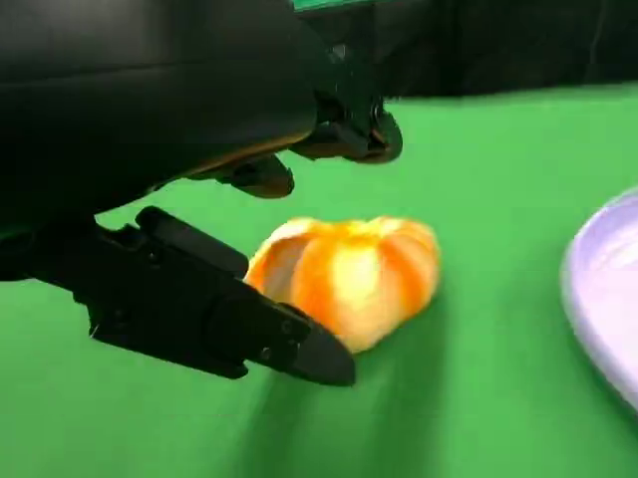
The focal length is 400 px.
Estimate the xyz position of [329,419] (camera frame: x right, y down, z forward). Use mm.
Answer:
(2, 80, 175)

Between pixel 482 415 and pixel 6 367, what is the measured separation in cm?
28.5

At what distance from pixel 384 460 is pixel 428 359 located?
5.3 centimetres

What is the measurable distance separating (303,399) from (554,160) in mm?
283

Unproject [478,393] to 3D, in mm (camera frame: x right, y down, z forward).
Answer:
(67, 67, 171)

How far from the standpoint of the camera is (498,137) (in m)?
0.382

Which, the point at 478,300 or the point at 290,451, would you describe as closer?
the point at 290,451

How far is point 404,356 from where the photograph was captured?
195 mm

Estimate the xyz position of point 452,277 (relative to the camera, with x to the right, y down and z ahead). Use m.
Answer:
(0.076, 0.022, 0.235)

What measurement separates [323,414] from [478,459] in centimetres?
6.6

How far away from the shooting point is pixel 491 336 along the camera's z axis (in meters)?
0.194

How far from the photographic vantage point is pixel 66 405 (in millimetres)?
213

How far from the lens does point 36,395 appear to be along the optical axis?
223mm

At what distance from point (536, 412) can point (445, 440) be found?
0.130 feet

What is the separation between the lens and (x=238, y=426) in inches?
7.13

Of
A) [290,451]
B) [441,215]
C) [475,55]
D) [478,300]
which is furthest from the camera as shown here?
[475,55]

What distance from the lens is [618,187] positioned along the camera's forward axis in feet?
0.898

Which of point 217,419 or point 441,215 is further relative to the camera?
point 441,215

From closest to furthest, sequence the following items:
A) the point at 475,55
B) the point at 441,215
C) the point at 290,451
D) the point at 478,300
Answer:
the point at 290,451 → the point at 478,300 → the point at 441,215 → the point at 475,55

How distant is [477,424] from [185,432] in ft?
0.430

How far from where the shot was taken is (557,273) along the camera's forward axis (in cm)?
22.0

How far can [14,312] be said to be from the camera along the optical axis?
301 mm

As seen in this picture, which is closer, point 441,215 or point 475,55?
point 441,215
